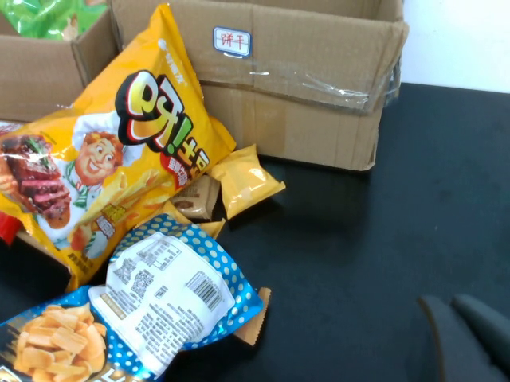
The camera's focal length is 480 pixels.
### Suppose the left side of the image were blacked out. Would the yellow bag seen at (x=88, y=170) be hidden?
yes

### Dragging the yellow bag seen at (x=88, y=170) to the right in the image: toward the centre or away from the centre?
toward the centre

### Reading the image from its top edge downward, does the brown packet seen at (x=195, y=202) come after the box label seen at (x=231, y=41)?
yes

